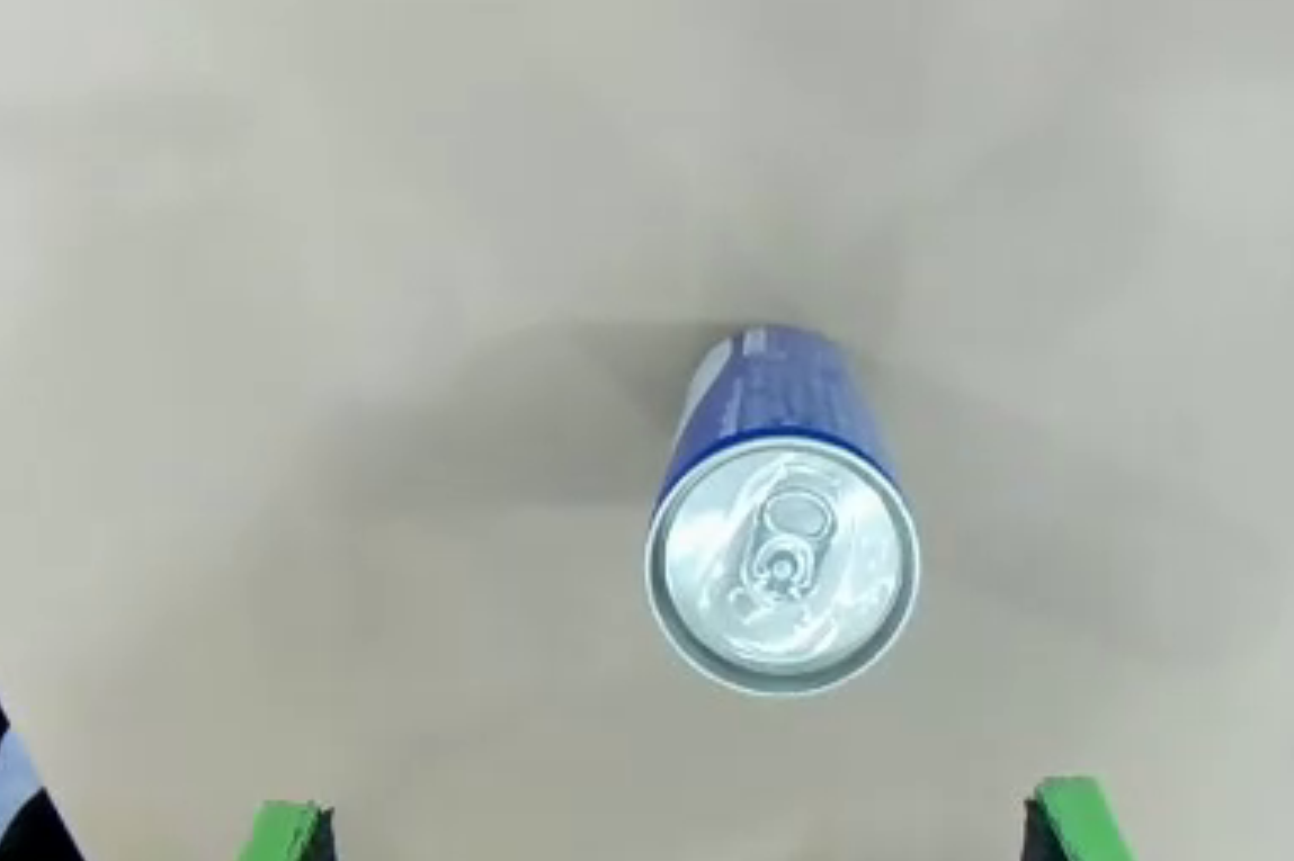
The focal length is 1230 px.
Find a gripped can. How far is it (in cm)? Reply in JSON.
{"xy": [778, 531], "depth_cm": 22.7}
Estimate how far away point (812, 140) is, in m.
0.331
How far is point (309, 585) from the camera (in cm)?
37.7
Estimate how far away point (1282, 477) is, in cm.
34.9
